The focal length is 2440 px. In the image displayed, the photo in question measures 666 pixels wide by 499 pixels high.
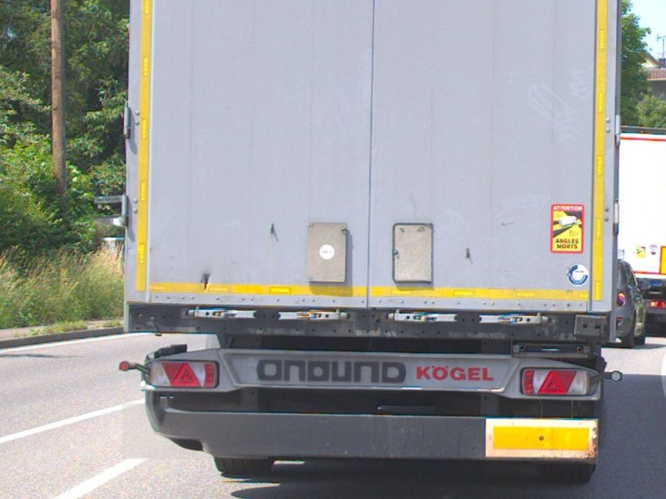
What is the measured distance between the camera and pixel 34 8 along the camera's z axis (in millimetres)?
50903

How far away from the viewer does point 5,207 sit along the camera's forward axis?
3940 cm

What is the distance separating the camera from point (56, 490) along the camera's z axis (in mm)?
14632

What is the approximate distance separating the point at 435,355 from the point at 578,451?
334cm

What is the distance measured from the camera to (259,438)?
12.6 m

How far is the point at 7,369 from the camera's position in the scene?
87.3 ft

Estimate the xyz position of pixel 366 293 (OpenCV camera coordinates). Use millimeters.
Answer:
(170, 227, 12441)

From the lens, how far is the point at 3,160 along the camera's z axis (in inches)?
1453

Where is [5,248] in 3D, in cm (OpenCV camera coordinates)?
(-538, -2, 4046)

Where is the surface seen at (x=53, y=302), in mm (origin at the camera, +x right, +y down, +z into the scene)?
(-4301, 807, 37865)

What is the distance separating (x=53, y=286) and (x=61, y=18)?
541 inches

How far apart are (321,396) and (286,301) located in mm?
1190

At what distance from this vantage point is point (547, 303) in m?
12.4

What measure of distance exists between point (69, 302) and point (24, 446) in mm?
21162

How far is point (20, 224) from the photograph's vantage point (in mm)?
40584

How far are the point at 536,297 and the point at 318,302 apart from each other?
111 centimetres

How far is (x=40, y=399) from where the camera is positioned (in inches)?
872
